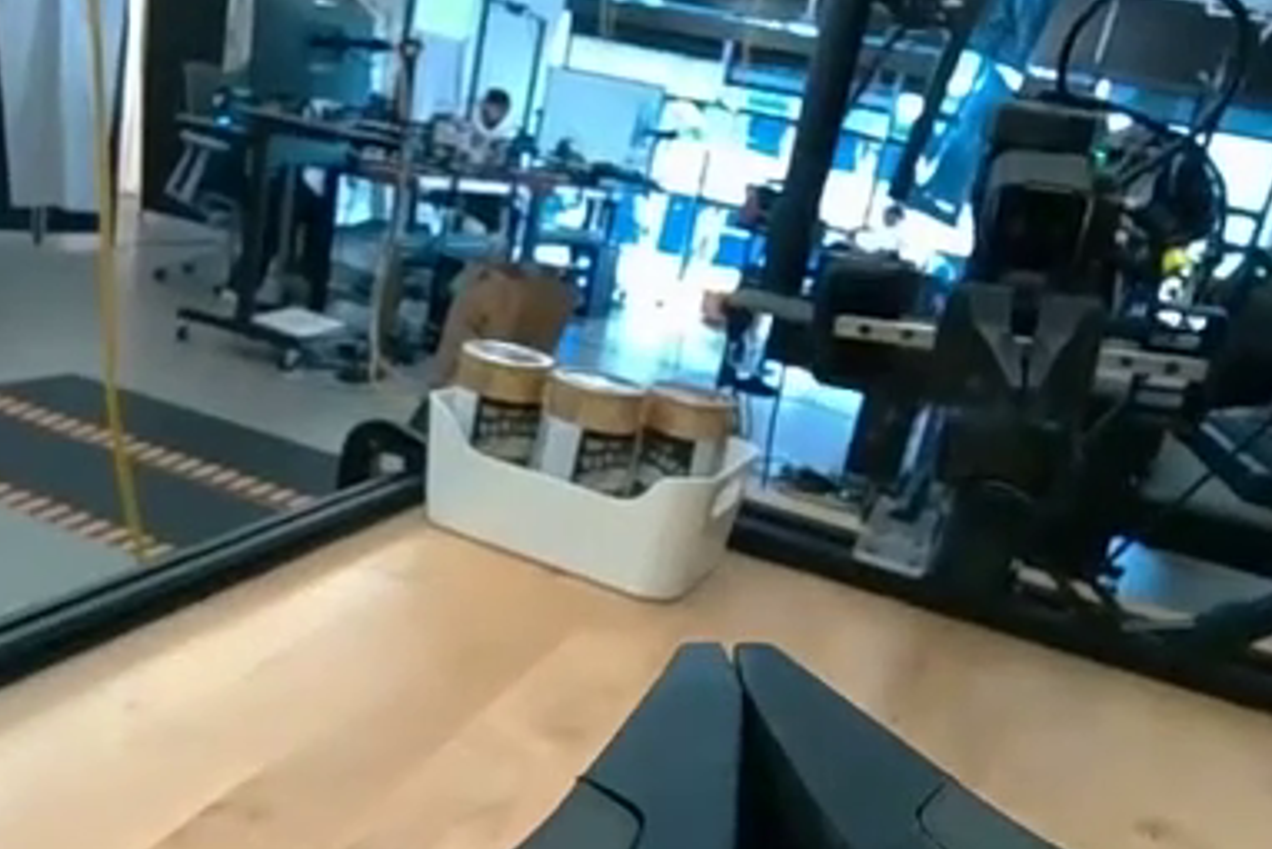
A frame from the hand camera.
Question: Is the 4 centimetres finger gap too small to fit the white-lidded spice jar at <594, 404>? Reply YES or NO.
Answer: YES

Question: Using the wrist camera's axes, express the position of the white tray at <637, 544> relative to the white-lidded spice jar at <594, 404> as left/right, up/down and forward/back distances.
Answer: right: 2.6 centimetres, then down: 8.3 centimetres, then back: 0.8 centimetres

